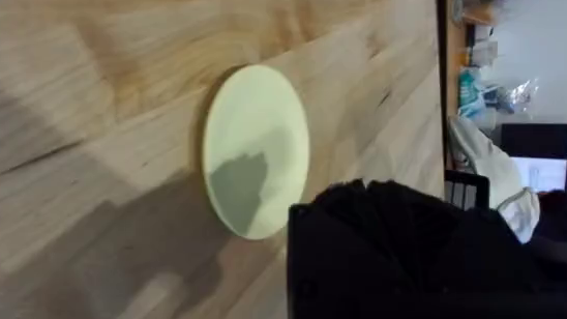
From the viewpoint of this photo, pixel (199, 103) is 20.9 centimetres away.
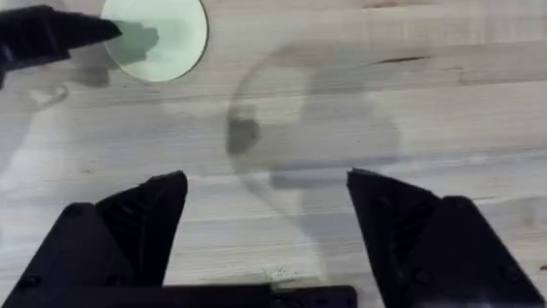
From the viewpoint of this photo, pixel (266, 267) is 44.5 centimetres away.
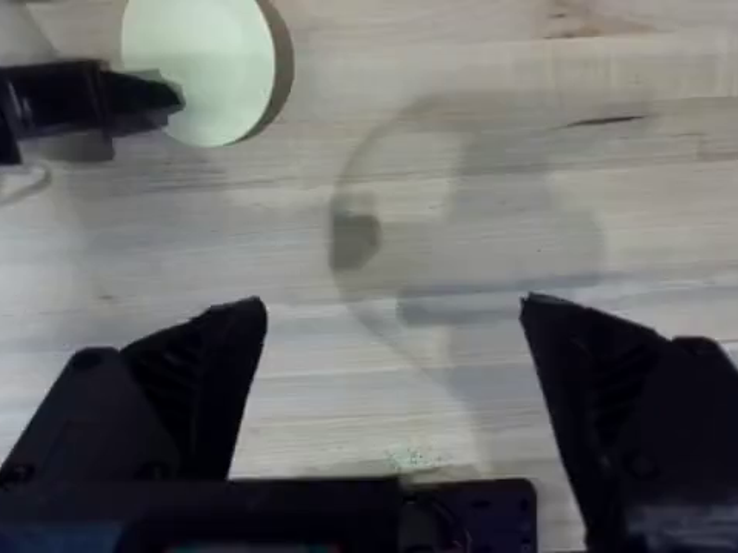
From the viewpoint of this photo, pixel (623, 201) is 40.3 centimetres away.
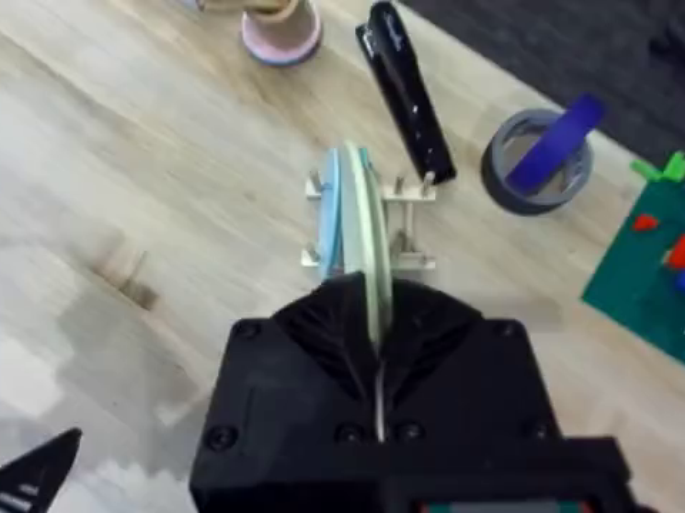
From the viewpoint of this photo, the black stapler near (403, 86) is 47.6 centimetres away.
